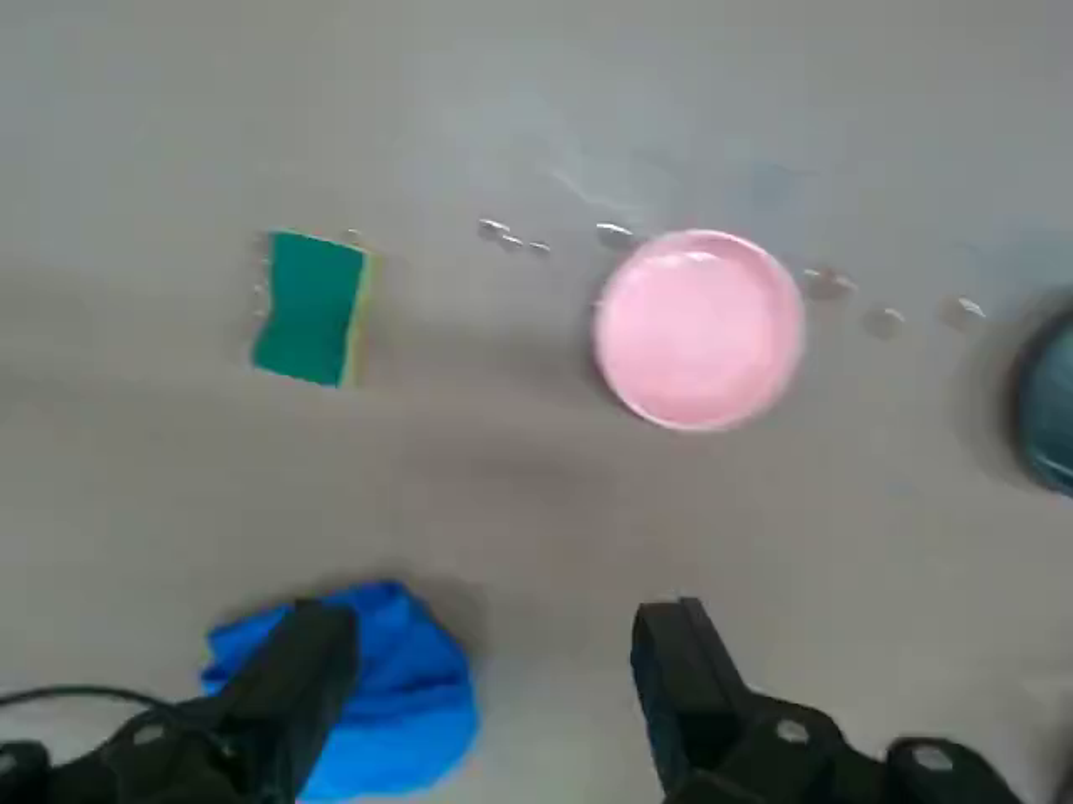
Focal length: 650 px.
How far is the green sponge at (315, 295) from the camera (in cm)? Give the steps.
True span: about 10.4 cm
Edges: (302, 379), (325, 240)
Span in pixels = sqrt((325 - 302)^2 + (379 - 240)^2) = 141 px
Distance = focal length * true span / span in pixels = 650 * 10.4 / 141 = 47.9 cm
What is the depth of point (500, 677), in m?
0.570
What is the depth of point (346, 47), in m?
0.443
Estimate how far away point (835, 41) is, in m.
0.435
